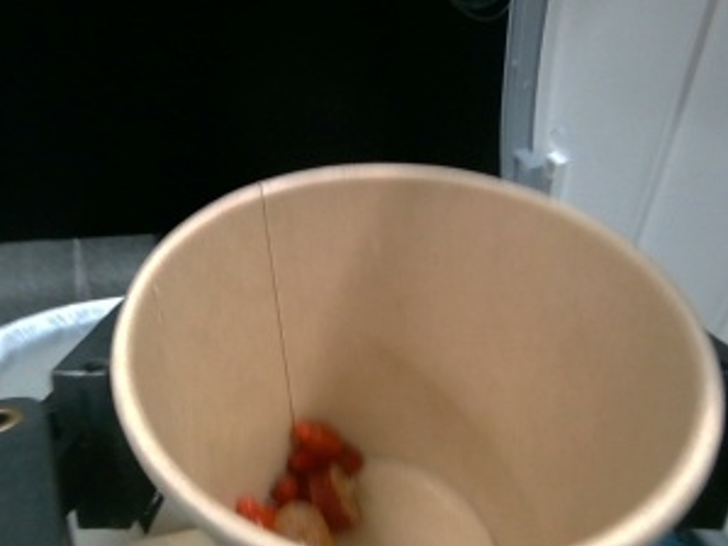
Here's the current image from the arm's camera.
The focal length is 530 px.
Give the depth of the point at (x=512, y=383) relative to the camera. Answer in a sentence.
Looking through the camera, the point at (x=512, y=383) is about 11.0 cm away.
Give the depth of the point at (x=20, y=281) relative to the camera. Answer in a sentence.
Looking through the camera, the point at (x=20, y=281) is about 112.9 cm away.
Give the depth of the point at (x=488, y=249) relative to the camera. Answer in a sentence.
Looking through the camera, the point at (x=488, y=249) is about 10.4 cm away.
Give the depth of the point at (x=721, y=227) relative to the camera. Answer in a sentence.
Looking through the camera, the point at (x=721, y=227) is about 12.8 cm away.
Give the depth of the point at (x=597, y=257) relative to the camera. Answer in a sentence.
Looking through the camera, the point at (x=597, y=257) is about 8.7 cm away.
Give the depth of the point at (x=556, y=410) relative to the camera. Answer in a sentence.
Looking through the camera, the point at (x=556, y=410) is about 9.6 cm away.
